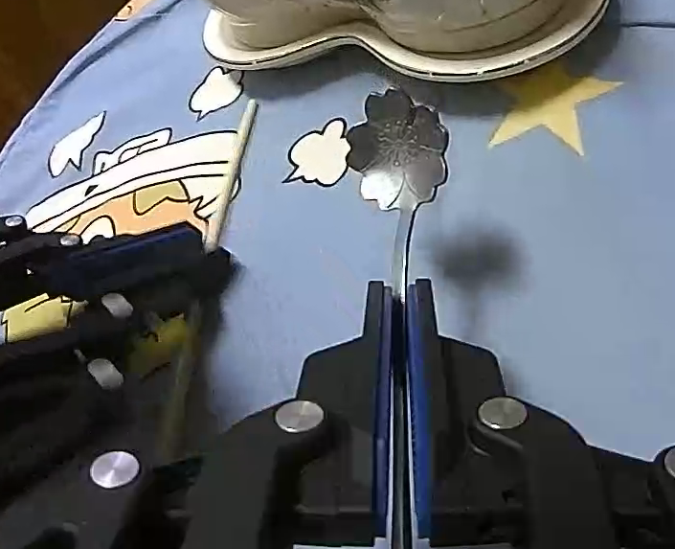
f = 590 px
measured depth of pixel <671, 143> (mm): 159
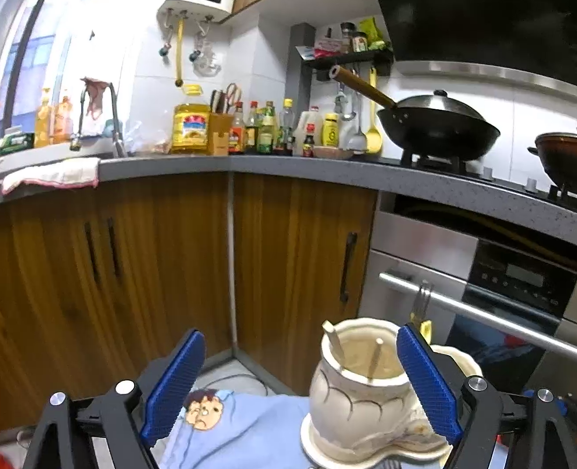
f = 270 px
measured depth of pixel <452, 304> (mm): 351
